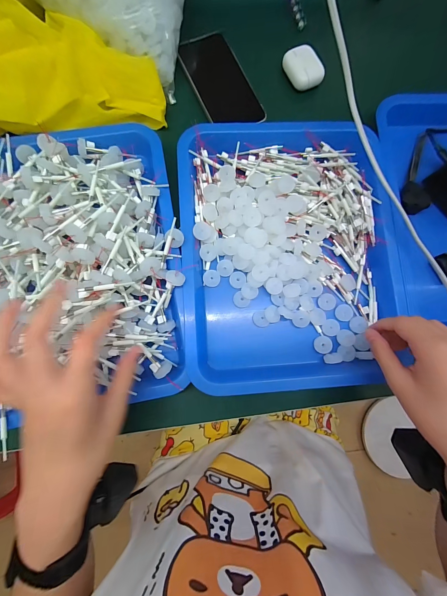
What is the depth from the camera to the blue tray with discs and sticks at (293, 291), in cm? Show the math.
Edge pixels: (287, 122), (287, 391)
Actual size across the line of sight ~ 33.5 cm
Apparent size = 391 - 122 = 269 px
Focal length ~ 260 px
Distance = focal length * actual size / apparent size = 260 * 33.5 / 269 = 32.4 cm
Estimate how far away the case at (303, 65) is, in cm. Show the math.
Edge pixels: (291, 48), (315, 87)
Actual size across the line of sight ~ 6.4 cm
Apparent size = sqrt((315 - 291)**2 + (87 - 48)**2) = 46 px
Distance = focal length * actual size / apparent size = 260 * 6.4 / 46 = 36.2 cm
